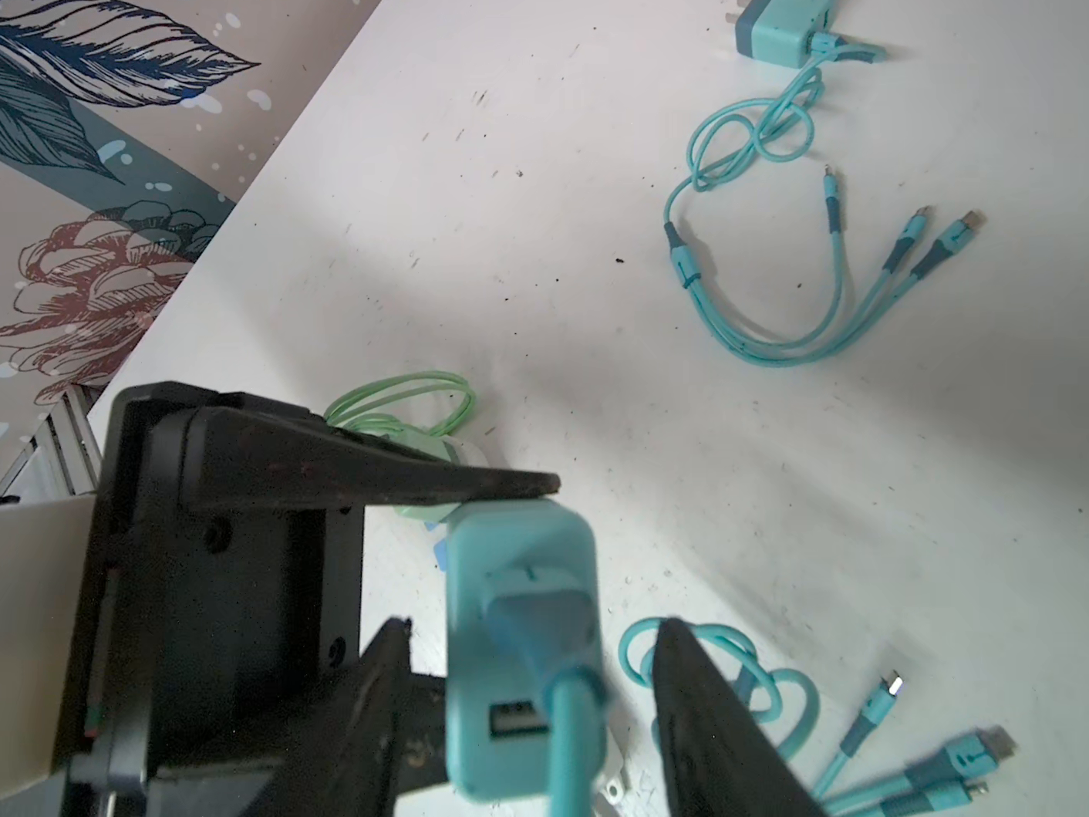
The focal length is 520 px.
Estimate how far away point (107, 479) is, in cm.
12.0
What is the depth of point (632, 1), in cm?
41.9
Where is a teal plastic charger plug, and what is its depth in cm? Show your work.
Position in the image: (527, 693)
Edges: (448, 657), (601, 657)
Apparent span = 601 - 448 = 153 px
True span ≈ 2.5 cm
Distance from the camera = focal length · true span / apparent span = 520 · 2.5 / 153 = 8.5 cm
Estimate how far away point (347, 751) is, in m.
0.065
